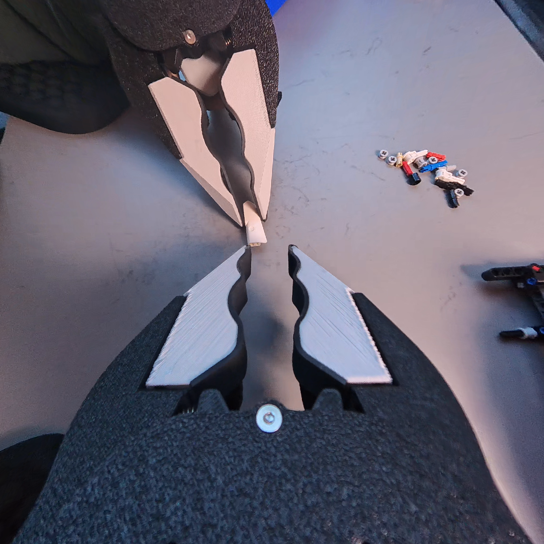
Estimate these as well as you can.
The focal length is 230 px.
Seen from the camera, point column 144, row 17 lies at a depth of 11.8 cm.
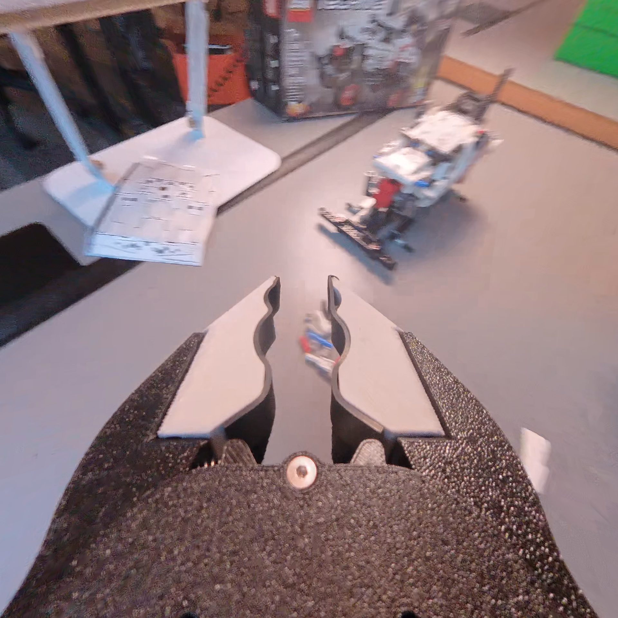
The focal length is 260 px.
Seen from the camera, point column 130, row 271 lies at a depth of 24.0 cm.
